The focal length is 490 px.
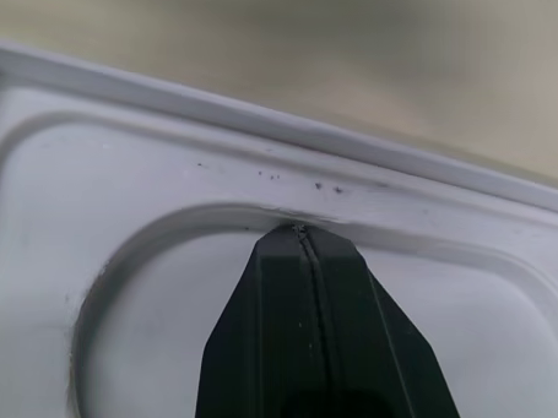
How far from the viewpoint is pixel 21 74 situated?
0.286ft

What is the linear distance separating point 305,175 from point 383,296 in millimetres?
40

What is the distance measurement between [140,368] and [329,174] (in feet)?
0.182

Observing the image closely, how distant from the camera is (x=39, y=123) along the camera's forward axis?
3.45 inches

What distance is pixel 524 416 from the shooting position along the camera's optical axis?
112mm

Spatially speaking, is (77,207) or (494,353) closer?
(77,207)

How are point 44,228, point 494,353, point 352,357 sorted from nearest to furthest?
point 352,357 → point 44,228 → point 494,353

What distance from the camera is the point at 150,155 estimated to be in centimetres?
9.5

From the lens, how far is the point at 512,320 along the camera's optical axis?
12.1 cm

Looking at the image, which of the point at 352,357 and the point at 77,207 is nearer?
the point at 352,357

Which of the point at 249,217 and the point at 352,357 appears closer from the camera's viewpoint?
the point at 352,357

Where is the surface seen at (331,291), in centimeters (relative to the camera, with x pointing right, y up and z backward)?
(0.7, -1.2, -7.0)

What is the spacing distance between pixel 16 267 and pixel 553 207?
5.25 inches

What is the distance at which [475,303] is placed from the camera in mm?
118

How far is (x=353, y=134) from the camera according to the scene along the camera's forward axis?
4.24 inches

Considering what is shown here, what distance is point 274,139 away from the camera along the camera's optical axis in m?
0.106

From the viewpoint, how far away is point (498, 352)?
0.378ft

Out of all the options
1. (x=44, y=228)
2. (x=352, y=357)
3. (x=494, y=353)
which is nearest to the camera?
(x=352, y=357)

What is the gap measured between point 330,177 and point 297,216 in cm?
1.3

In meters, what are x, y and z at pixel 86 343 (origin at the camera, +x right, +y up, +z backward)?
(-0.032, -0.023, -0.080)

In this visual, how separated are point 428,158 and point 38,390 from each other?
93 millimetres

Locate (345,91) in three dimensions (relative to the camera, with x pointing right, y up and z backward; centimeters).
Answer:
(1.8, 3.2, -13.3)
